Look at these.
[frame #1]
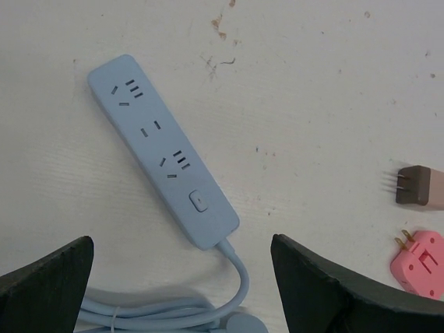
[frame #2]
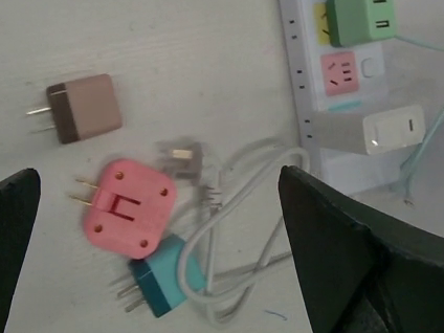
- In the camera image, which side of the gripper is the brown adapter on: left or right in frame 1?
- Right.
